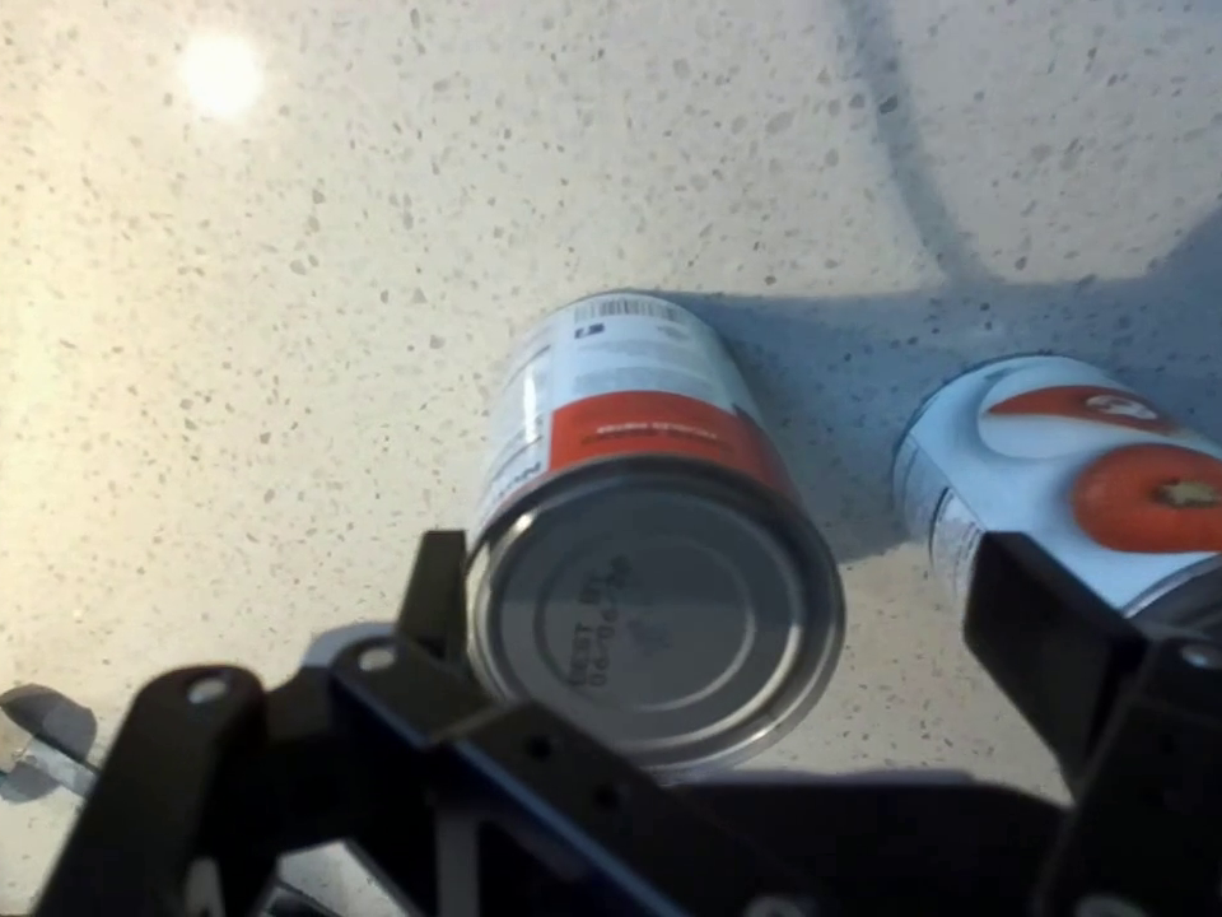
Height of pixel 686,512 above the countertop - 11 cm.
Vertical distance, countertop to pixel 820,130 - 0 cm.
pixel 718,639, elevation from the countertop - 11 cm.
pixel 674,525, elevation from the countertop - 11 cm.
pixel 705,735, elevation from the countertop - 11 cm.
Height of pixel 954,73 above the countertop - 0 cm.
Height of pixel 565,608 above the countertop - 11 cm.
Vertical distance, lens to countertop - 26 cm.
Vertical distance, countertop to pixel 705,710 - 11 cm.
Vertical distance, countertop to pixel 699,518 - 11 cm.
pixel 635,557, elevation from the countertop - 11 cm.
